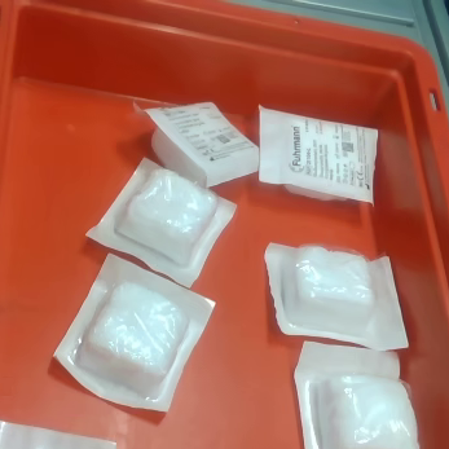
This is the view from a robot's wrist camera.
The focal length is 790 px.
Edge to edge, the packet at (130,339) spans 6.9 centimeters.
